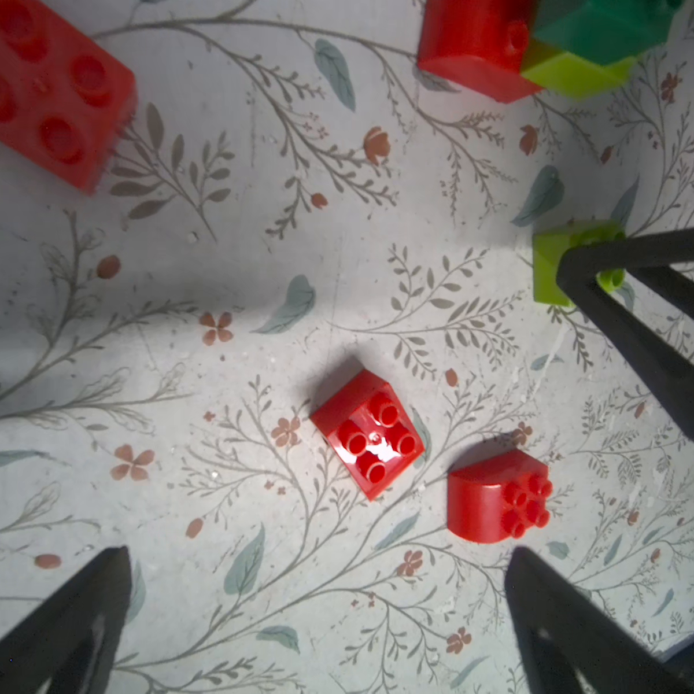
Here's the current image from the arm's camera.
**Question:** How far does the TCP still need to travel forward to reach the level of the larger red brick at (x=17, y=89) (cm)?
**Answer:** 4.5

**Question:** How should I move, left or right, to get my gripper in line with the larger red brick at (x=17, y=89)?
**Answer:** left

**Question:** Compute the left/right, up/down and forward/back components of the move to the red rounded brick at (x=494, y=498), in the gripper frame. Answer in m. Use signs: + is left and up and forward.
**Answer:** [-0.088, -0.059, 0.075]

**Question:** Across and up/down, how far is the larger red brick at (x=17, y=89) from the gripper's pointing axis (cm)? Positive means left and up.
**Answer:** [7.0, 9.7]

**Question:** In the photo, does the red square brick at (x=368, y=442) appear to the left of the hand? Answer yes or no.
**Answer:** no

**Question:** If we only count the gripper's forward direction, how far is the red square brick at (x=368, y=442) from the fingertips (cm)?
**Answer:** 5.4

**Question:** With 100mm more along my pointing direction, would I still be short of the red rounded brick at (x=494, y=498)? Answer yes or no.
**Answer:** no

